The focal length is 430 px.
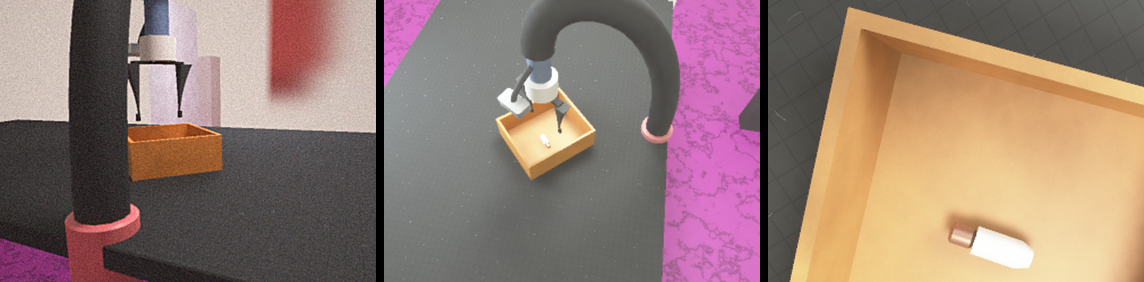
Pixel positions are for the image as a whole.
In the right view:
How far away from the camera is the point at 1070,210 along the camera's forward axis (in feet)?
0.77

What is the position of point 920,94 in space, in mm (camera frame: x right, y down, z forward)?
(-19, -25, 237)

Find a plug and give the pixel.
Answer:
(993,246)

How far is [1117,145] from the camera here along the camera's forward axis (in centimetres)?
22.8

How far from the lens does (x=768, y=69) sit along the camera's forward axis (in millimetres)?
247

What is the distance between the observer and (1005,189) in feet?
0.77

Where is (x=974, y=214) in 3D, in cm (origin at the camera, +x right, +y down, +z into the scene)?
(1.1, 4.1, 23.8)

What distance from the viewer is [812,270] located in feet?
0.59

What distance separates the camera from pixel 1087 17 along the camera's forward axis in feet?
0.75

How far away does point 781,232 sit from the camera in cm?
25.3

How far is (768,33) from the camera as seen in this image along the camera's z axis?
24.5cm

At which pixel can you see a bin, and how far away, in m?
(1041, 182), 0.234 m
